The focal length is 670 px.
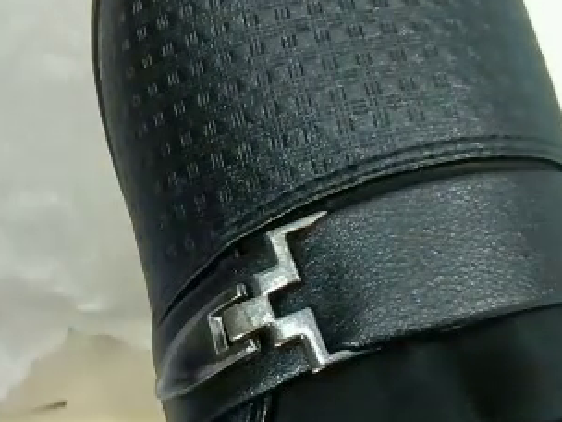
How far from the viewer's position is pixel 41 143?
30.6 centimetres

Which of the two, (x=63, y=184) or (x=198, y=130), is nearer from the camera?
(x=198, y=130)

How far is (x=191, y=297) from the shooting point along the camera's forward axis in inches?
3.99

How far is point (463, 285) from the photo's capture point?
0.295ft

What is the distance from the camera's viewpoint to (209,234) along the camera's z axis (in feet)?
0.33

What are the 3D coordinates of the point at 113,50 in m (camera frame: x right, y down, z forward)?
(-0.029, -0.030, 0.117)

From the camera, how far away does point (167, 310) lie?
0.11 meters

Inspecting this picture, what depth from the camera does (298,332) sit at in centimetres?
9.2

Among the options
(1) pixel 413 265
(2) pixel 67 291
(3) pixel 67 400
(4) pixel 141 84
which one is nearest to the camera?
(1) pixel 413 265

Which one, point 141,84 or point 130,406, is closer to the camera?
point 141,84

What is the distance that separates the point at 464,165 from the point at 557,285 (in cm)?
2.2

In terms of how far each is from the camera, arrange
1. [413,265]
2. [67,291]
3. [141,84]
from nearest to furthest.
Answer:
[413,265], [141,84], [67,291]

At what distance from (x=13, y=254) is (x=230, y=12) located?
24.6cm

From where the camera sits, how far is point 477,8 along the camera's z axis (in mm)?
108

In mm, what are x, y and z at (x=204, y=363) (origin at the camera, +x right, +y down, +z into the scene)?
(-11, 23, 97)

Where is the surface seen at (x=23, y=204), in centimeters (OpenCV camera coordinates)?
(-12.5, -0.5, 30.9)

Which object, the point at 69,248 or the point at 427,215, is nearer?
the point at 427,215

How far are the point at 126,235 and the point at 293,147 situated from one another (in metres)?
0.24

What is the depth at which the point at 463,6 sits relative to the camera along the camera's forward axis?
4.19 inches

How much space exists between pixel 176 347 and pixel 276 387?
2.0 cm

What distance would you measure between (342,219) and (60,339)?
248 mm

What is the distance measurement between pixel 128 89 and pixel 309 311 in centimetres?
5.1

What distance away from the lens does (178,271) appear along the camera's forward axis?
10.4cm
